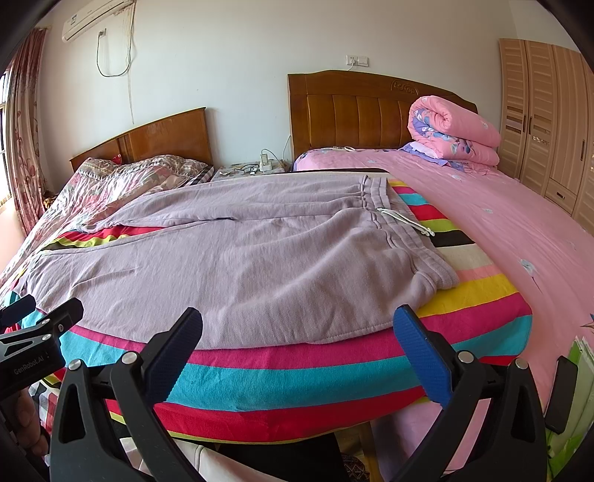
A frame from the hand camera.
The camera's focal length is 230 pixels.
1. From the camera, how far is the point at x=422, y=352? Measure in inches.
3.0 in.
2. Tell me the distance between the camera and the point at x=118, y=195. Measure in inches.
45.0 in.
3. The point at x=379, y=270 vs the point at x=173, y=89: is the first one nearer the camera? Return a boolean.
True
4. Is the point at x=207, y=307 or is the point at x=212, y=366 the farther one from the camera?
The point at x=207, y=307.
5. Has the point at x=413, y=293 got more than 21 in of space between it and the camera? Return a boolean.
False
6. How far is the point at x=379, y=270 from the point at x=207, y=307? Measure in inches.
8.6 in.
